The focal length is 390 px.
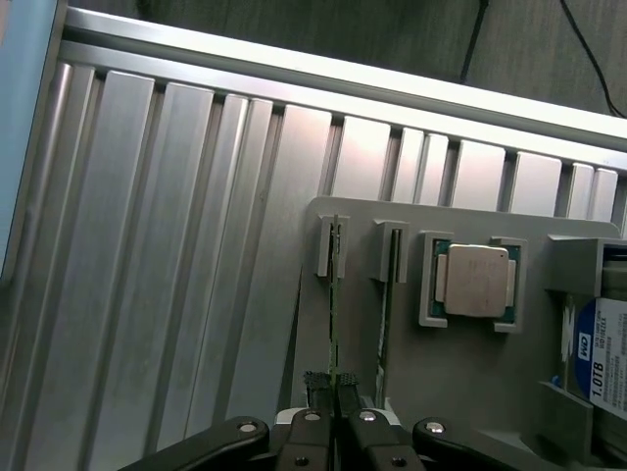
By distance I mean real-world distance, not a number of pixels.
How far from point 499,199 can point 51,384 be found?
31.8 cm

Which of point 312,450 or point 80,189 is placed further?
point 80,189

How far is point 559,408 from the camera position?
0.23 m

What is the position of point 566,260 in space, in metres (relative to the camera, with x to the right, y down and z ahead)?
(0.157, 0.013, 0.236)

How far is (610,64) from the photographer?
3.852 feet

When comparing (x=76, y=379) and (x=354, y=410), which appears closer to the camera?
(x=354, y=410)

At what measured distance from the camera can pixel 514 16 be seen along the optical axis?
45.93 inches

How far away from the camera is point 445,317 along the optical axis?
0.785 ft

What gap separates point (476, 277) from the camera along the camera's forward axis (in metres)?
0.23

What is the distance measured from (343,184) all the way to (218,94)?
4.02 inches

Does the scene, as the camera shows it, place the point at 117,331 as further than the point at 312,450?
Yes

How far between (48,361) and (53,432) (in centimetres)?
4.5

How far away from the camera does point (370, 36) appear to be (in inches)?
44.76

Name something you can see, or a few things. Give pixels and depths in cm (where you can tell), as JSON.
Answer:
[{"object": "grey plastic holder", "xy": [460, 392], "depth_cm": 24.6}, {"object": "thin green ram stick", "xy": [334, 304]}]

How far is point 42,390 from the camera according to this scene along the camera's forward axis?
243 mm

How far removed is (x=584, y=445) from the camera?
0.21 meters

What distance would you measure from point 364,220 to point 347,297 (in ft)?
0.17

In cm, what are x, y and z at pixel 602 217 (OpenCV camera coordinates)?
(19.8, -1.5, 26.0)
